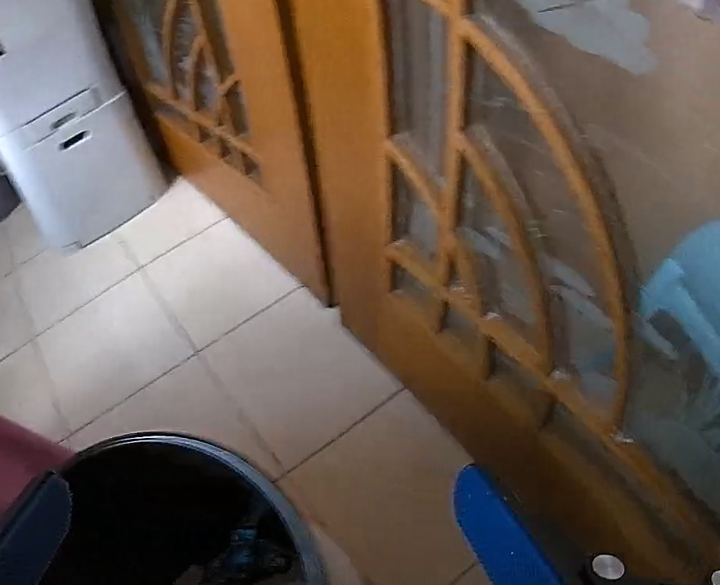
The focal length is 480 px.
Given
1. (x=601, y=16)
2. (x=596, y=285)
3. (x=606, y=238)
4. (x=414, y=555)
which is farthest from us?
(x=414, y=555)

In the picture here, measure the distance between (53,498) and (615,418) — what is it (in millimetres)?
459

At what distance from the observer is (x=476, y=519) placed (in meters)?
0.100

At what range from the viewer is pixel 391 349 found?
0.739 m

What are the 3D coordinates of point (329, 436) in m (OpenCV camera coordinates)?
(-0.044, 0.226, 0.736)

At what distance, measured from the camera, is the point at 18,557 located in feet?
0.214

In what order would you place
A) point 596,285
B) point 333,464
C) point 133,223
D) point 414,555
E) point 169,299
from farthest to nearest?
1. point 133,223
2. point 169,299
3. point 333,464
4. point 414,555
5. point 596,285

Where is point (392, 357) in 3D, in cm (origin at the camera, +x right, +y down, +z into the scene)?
(5.2, 10.1, 74.9)

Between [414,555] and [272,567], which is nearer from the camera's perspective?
[272,567]

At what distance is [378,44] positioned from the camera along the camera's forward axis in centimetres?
39.4

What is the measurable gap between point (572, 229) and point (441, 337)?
0.274m

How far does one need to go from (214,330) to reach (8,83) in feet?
2.218

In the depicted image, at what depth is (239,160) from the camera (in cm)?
83.3

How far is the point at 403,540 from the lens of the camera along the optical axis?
0.627 m

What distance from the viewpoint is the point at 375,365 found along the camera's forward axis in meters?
0.812

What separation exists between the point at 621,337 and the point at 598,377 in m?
0.076

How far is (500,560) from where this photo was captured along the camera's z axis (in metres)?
0.087

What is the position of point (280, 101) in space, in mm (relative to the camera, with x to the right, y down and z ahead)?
(-94, -251, 587)

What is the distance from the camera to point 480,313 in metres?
0.512

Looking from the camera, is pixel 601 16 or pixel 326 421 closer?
pixel 601 16

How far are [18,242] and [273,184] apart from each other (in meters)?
0.870

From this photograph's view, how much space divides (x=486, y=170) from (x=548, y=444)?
0.315 m

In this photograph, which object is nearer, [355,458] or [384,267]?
[384,267]
